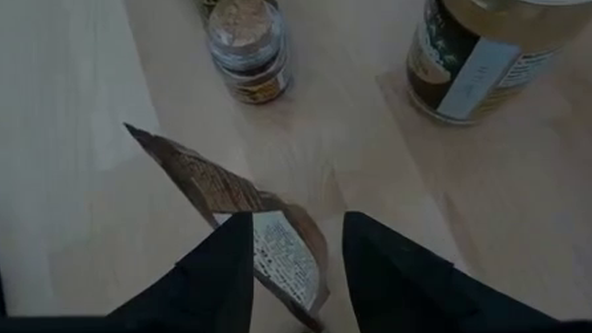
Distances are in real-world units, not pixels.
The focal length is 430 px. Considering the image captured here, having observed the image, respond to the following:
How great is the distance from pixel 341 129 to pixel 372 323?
169 mm

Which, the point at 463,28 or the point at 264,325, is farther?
the point at 264,325

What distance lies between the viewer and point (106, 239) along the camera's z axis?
241 millimetres

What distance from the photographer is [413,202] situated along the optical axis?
234mm

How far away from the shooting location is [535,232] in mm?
226

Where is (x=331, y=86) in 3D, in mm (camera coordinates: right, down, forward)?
(20, -47, 255)

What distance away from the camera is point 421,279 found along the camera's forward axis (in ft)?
0.236

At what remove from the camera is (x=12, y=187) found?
0.835 feet

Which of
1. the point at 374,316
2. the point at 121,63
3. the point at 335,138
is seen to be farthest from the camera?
the point at 121,63

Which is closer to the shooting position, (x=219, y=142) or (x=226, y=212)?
(x=226, y=212)

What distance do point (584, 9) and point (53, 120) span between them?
277 mm

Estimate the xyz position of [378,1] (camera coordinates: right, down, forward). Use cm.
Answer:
(5.0, -10.1, 26.7)

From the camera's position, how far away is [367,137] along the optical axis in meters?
0.246

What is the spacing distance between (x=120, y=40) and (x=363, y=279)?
0.250 m

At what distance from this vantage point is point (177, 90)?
263 millimetres

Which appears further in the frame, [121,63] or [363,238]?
[121,63]

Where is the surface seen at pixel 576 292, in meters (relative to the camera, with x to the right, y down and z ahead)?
(0.133, 0.060, 0.218)

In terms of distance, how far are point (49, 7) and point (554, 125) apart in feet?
1.077

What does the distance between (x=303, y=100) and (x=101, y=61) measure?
137 millimetres

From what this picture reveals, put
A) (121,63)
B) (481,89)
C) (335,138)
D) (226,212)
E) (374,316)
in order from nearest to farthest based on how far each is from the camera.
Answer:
(374,316) < (226,212) < (481,89) < (335,138) < (121,63)

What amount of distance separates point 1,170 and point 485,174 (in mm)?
287

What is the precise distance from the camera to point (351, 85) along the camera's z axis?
10.01 inches

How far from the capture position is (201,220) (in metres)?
0.239
